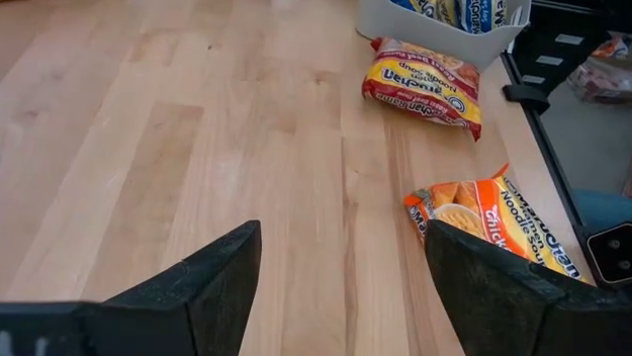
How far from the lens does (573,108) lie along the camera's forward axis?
1.740 meters

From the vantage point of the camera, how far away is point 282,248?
26.3cm

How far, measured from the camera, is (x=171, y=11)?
1.303 feet

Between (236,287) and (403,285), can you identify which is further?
(403,285)

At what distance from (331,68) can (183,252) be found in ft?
0.855

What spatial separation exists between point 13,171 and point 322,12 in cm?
38.1

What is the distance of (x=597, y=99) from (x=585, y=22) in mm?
1707

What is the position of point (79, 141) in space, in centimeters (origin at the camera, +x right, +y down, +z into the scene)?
(-20.8, -3.2, 28.6)

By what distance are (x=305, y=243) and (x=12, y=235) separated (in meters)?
0.216

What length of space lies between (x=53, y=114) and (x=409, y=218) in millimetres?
338

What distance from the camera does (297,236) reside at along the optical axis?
0.887 feet

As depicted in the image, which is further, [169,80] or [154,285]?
[169,80]

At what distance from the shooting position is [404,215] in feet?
0.971

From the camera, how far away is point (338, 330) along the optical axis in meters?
0.236

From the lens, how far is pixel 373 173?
0.316 meters

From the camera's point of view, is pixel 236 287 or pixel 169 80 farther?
pixel 169 80

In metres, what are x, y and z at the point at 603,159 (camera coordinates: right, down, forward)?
(1.384, -0.090, 1.561)

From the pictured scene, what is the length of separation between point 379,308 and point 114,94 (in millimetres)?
314

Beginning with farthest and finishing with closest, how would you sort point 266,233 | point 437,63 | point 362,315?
point 437,63
point 266,233
point 362,315

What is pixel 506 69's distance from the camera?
17.46 inches

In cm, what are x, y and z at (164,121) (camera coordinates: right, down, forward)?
(-14.4, -5.3, 31.1)

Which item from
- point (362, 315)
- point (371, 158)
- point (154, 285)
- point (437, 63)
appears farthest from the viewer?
point (437, 63)

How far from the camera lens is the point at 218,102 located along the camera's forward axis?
33.4cm
